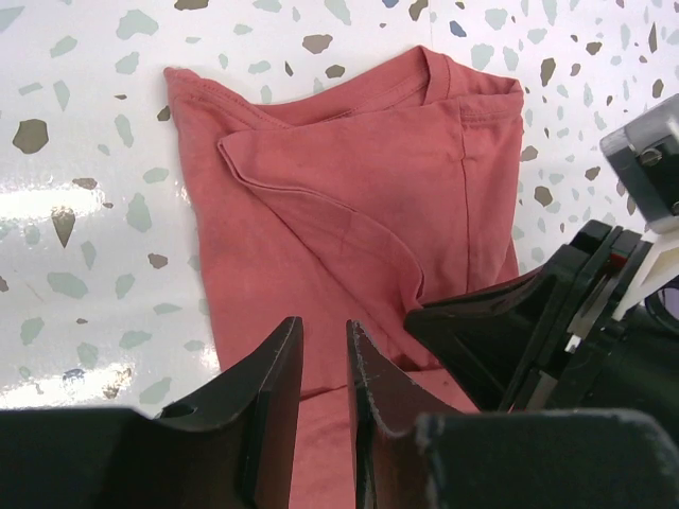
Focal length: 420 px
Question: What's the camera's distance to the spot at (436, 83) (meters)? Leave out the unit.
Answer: 0.284

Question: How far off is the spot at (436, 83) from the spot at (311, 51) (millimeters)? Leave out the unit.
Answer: 88

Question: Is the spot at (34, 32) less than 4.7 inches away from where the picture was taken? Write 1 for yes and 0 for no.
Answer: 0

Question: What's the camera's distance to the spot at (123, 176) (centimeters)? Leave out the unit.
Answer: 23.1

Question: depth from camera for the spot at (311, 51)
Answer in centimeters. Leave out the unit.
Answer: 26.4

